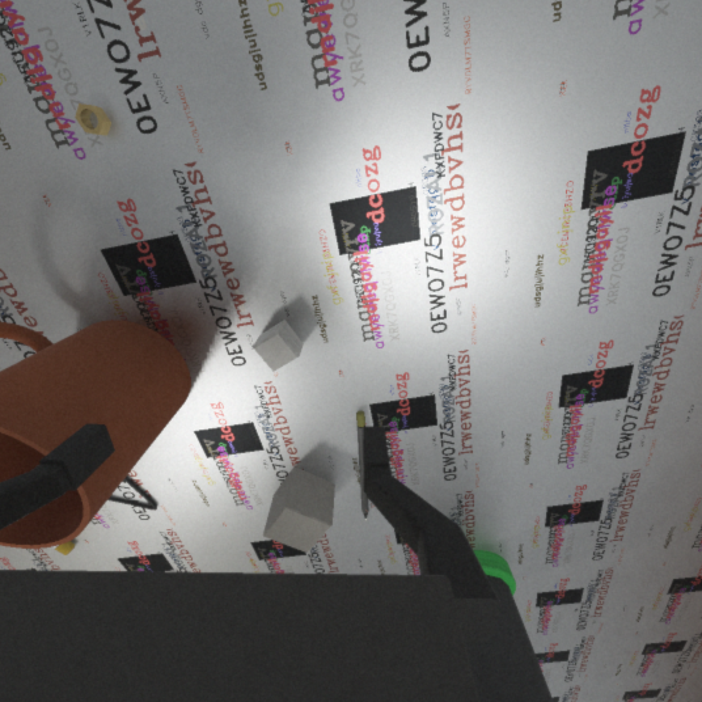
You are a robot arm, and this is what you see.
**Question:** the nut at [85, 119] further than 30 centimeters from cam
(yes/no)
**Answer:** No.

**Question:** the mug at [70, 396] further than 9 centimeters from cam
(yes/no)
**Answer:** Yes.

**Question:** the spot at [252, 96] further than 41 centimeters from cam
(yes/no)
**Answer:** No.

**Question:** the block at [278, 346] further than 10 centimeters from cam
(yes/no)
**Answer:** Yes.

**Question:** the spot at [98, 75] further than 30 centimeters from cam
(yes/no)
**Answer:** No.

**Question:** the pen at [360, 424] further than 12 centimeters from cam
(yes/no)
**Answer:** Yes.

